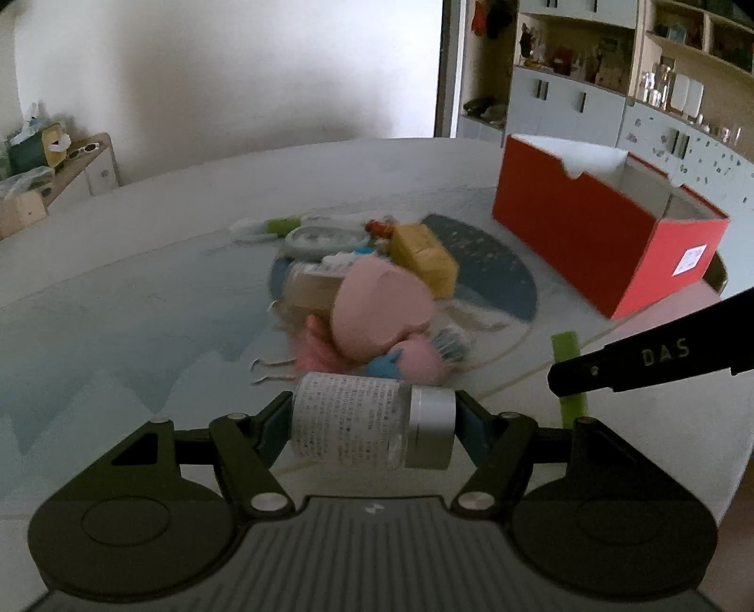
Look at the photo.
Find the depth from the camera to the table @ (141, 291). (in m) 0.274
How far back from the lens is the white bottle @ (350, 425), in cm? 11.3
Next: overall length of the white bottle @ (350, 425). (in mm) 56
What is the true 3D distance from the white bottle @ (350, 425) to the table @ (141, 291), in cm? 27.0
